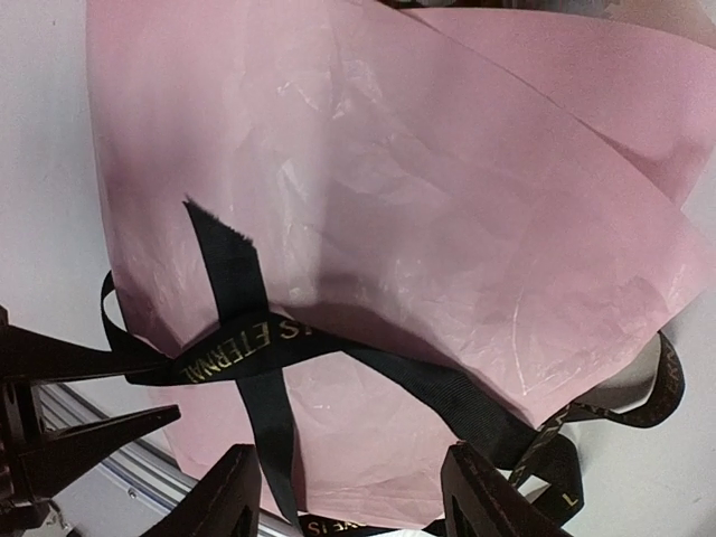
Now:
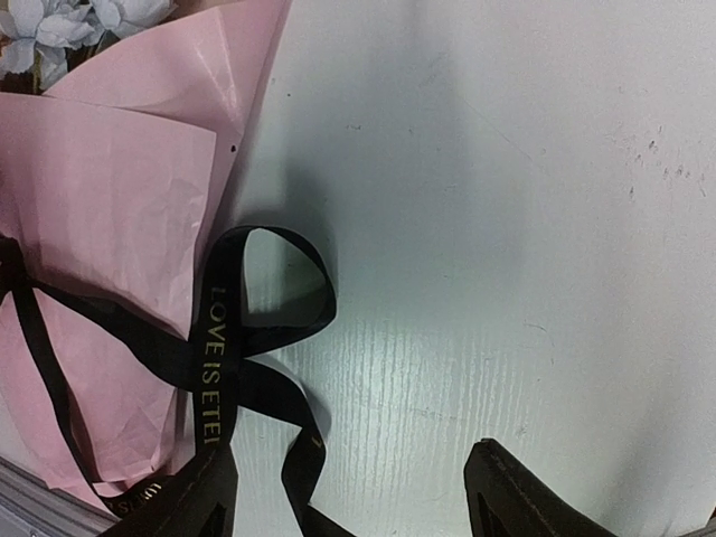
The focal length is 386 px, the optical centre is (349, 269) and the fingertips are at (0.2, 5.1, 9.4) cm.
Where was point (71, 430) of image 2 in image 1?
[290, 468]
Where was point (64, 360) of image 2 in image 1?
[302, 402]
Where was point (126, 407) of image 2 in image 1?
[398, 467]
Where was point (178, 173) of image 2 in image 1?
[649, 274]
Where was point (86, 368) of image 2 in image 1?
[341, 417]
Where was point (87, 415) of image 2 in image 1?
[314, 456]
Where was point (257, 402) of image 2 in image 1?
[539, 463]
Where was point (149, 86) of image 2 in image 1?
[646, 122]
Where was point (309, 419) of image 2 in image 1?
[576, 479]
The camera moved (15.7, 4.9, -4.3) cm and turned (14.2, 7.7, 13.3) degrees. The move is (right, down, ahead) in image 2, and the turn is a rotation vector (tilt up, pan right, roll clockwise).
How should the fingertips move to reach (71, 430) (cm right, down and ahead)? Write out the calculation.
Same point in image 1: (290, 468)
Lens distortion: too large to triangulate
Estimated depth ~ 19.4 cm
Right of the camera ~ -18.5 cm
Down from the camera ~ 10.7 cm
Offset = (right, down, depth) - fingertips = (-18.5, 10.7, 19.4) - (0.2, 5.1, 9.4) = (-18.7, 5.6, 10.0) cm
Would the fingertips close on that exact spot? no
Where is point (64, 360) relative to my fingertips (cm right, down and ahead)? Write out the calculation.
Same point in image 1: (302, 402)
Lens distortion: too large to triangulate
Estimated depth ~ 18.9 cm
Right of the camera ~ -17.7 cm
Down from the camera ~ 5.7 cm
Offset = (right, down, depth) - fingertips = (-17.7, 5.7, 18.9) - (0.2, 5.1, 9.4) = (-17.9, 0.6, 9.5) cm
Would the fingertips close on that exact spot? no
